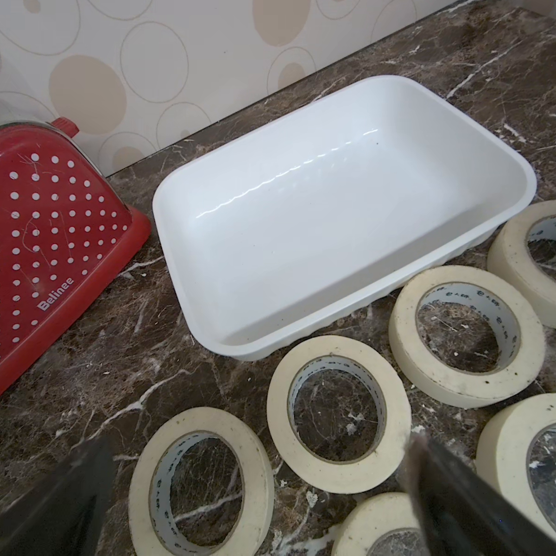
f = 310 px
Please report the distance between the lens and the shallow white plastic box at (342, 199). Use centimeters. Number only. 40.0
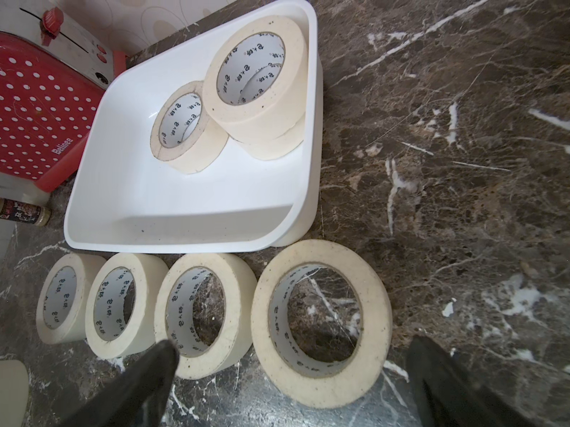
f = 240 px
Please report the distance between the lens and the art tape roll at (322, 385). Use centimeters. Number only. 17.7
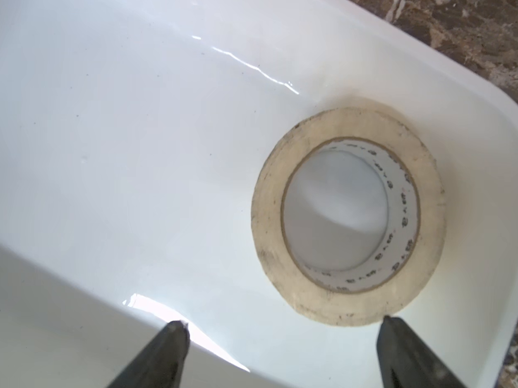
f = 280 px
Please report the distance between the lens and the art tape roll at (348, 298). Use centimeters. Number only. 15.1
